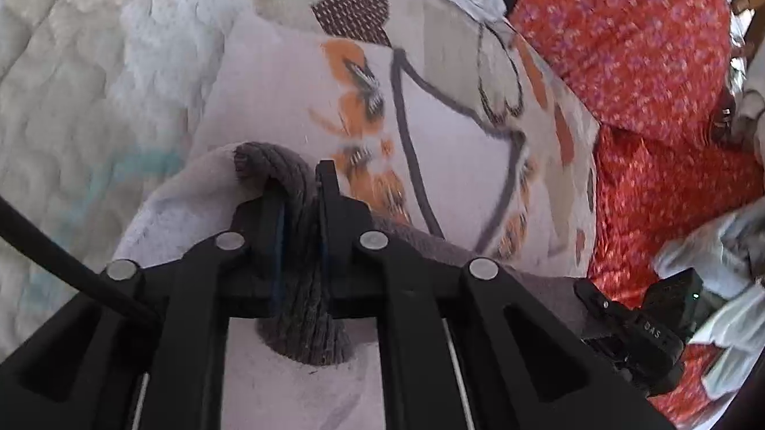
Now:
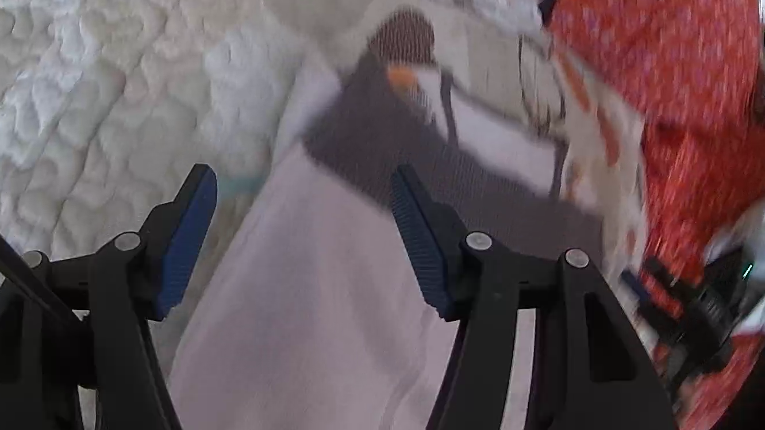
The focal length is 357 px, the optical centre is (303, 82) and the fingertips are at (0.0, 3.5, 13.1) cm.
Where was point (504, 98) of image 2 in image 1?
[460, 85]
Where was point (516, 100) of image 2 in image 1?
[472, 89]
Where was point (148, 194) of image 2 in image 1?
[45, 168]
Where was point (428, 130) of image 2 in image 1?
[375, 111]
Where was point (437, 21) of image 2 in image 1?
out of view
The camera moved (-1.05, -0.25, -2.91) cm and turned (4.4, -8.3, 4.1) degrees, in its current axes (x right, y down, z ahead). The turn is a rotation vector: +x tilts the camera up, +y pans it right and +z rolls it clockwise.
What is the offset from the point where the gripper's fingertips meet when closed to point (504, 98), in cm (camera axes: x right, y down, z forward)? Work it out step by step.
Same point in image 1: (460, 85)
Lens distortion: too large to triangulate
Depth: about 29.3 cm
Right of the camera: about 18.8 cm
Down from the camera: about 1.5 cm
From the fingertips = (right, down, depth) - fingertips = (18.8, 1.5, 29.3) - (0.0, 3.5, 13.1) = (18.8, -2.0, 16.2) cm
Between the fingers? no
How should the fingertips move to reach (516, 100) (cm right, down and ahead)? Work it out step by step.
Same point in image 1: (472, 89)
Lens distortion: too large to triangulate
Depth: about 29.9 cm
Right of the camera: about 20.6 cm
Down from the camera: about 1.8 cm
From the fingertips = (right, down, depth) - fingertips = (20.6, 1.8, 29.9) - (0.0, 3.5, 13.1) = (20.6, -1.7, 16.8) cm
Between the fingers? no
